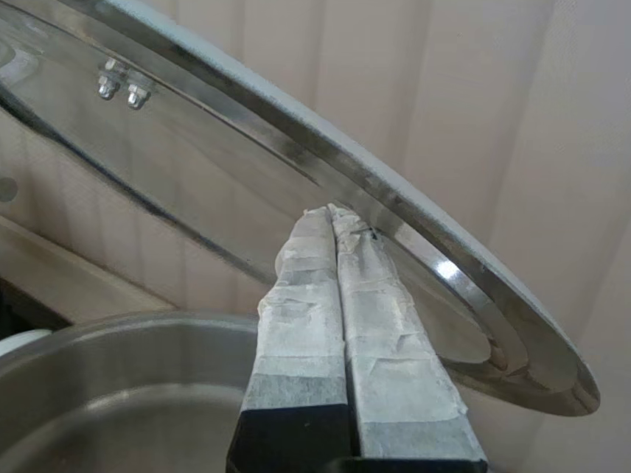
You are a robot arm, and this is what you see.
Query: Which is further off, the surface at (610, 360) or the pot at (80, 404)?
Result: The pot at (80, 404) is further away.
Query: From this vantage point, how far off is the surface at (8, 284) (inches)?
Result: The camera is 23.9 inches from the surface at (8, 284).
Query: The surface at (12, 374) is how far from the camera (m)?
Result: Somewhere near 0.333 meters.
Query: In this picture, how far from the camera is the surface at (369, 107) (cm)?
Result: The depth is 34.6 centimeters.
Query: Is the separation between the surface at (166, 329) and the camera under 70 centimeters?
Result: Yes
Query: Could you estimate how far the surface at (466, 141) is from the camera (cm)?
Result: About 31.6 centimeters.
